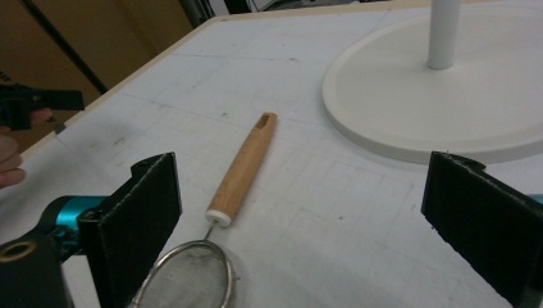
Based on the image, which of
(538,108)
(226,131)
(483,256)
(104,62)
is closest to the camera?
(483,256)

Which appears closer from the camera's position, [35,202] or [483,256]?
[483,256]

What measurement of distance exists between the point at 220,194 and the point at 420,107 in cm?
16.4

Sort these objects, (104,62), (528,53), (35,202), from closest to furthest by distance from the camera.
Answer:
(528,53), (35,202), (104,62)

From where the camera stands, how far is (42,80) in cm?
152.4

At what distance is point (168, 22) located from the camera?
1900mm

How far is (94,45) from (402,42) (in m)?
1.88

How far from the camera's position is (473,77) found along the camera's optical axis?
0.698ft

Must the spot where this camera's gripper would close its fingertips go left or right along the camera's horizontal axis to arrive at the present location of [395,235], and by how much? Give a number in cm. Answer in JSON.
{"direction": "right", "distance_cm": 6.4}

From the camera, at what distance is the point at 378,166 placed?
0.658 feet

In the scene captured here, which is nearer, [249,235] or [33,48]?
[249,235]

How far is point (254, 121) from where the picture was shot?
0.961ft

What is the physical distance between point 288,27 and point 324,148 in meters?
0.29

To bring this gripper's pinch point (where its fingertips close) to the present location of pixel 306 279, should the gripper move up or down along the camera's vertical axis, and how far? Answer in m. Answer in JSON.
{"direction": "down", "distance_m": 0.067}

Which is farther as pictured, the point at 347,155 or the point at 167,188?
the point at 347,155

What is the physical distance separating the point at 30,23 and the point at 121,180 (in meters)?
1.72

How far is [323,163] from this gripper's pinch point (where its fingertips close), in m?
0.11

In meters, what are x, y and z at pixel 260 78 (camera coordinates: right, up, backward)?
(-0.013, 0.095, -0.355)

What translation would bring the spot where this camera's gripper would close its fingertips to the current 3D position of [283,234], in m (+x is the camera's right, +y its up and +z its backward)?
(0.000, -0.048, -0.076)

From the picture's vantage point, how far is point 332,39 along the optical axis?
366mm

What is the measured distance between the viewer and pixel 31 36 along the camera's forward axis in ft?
4.76

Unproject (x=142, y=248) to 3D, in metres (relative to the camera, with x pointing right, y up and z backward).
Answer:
(-0.034, -0.025, -0.073)

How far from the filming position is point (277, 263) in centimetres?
17.5

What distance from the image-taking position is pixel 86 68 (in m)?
1.64

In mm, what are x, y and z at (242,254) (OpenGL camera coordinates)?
(-19, -68, -188)

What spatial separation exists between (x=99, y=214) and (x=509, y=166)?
0.21 meters

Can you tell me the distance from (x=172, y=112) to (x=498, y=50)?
0.35 meters
